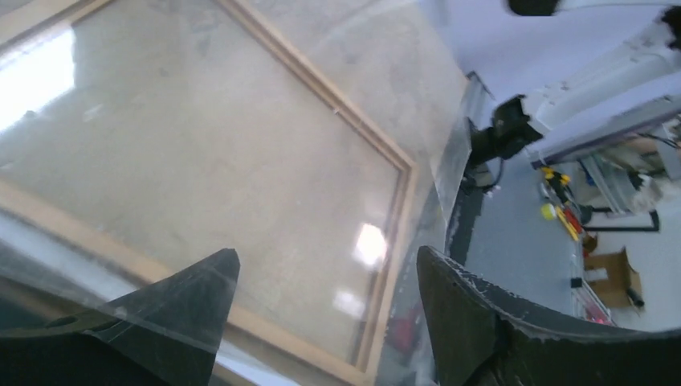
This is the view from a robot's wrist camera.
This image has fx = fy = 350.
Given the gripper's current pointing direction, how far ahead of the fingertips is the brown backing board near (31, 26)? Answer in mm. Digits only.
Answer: 211
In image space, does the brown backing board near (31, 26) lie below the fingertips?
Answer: no
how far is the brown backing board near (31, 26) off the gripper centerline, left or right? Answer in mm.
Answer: left: 250
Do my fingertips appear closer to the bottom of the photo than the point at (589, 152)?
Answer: yes
